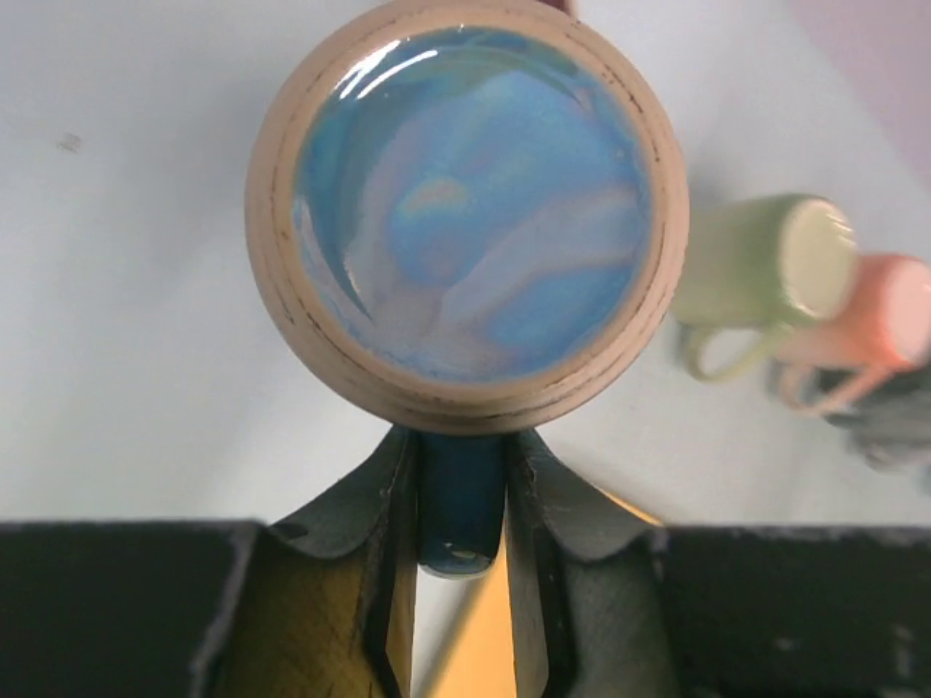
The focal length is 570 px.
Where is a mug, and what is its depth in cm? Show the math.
Location: (771, 262)
Endpoints: (744, 203), (779, 344)
Size in pixels = sqrt((779 - 744)**2 + (344 - 203)**2) = 145 px
Physical size ~ 9.0 cm
Distance from the camera = focal length * physical size / size in pixels = 570 * 9.0 / 145 = 35.4 cm
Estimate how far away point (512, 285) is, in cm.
10.1
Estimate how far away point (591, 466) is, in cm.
37.3
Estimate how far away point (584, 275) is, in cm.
10.1
